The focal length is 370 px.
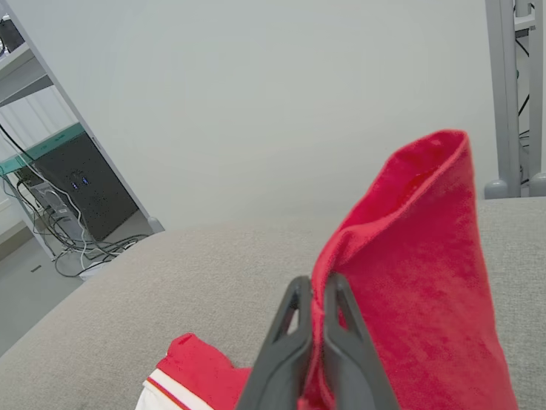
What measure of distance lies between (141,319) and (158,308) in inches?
0.86

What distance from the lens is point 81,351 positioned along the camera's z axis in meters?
0.423

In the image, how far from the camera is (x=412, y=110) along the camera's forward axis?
63.9cm

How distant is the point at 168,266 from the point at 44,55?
0.774 metres

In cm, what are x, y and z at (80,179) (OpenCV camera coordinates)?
(-87.2, -10.8, 178.1)

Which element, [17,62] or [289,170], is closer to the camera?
[289,170]

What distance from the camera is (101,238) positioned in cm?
182.2

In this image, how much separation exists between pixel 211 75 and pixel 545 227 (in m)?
0.680

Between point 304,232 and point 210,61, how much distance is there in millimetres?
478

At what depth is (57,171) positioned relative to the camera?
1.707 metres

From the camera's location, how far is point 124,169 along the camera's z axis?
1.108m

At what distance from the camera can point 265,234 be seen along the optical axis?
50.3 centimetres

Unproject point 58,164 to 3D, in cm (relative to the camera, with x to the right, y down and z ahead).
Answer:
(-92.8, -16.7, 171.8)

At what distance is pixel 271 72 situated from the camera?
73.3cm

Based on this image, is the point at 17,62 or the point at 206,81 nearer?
the point at 206,81

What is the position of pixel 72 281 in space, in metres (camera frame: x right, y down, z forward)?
(-0.883, 0.341, 1.675)

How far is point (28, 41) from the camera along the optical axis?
1.001 meters

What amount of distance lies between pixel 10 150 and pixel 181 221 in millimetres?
1056

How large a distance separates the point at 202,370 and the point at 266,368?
25.4cm

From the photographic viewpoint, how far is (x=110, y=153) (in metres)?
1.099

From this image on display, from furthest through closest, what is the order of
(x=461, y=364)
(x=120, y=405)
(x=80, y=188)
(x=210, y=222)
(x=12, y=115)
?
(x=12, y=115)
(x=80, y=188)
(x=210, y=222)
(x=120, y=405)
(x=461, y=364)

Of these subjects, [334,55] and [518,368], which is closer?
[518,368]

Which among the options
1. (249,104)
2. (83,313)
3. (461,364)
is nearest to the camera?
(461,364)
